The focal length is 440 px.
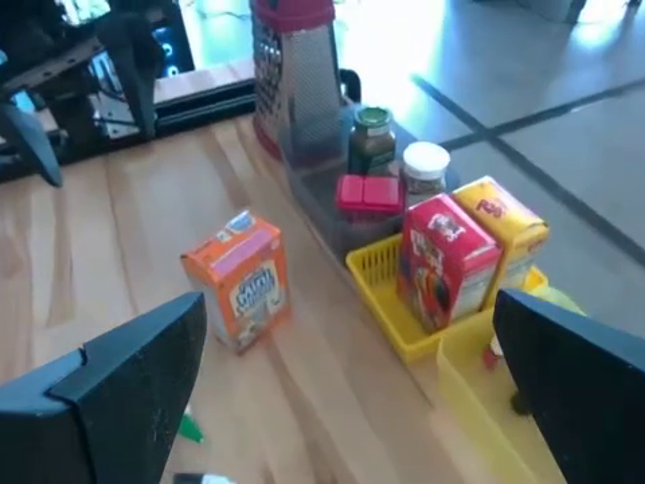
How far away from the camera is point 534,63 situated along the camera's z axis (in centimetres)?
251.4

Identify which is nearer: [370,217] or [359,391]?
[359,391]

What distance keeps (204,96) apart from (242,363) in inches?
18.51

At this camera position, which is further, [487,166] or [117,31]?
[487,166]

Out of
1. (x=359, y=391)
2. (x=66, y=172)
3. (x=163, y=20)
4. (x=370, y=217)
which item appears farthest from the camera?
(x=66, y=172)

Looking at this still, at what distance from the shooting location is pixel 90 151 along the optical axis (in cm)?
62.8

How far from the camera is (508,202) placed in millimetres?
358

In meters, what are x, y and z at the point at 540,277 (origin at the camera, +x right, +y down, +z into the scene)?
(0.195, 0.032, 0.390)

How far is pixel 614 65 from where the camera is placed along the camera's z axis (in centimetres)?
247.1

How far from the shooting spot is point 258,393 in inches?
15.31

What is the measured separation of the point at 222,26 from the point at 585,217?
2516mm

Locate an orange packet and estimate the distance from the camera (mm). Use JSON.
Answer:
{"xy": [238, 280], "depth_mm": 345}

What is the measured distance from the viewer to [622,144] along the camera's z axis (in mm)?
1982

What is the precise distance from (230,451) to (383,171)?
0.333 meters

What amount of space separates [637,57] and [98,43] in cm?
312.1

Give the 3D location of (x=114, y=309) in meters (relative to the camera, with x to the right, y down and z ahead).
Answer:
(-0.217, 0.071, 0.454)

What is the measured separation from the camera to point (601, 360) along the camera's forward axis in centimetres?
7.5

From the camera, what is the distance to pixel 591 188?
1793 mm

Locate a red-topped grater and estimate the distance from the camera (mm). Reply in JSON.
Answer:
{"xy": [304, 67], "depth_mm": 517}
